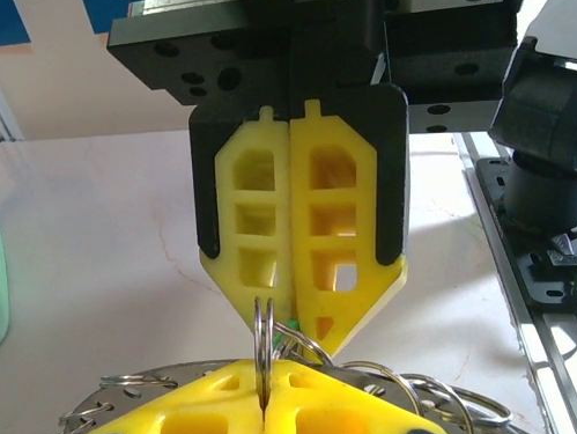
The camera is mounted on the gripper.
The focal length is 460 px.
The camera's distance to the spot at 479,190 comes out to 45.7 centimetres.
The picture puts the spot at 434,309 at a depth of 34.7 centimetres.
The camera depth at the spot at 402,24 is 12.1 centimetres.
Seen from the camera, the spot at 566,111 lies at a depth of 30.5 centimetres.
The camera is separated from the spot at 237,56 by 11.8 centimetres.
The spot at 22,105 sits 75.2 centimetres from the camera.
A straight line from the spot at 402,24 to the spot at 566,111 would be 23.8 centimetres long.
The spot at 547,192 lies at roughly 35.7 centimetres from the camera.
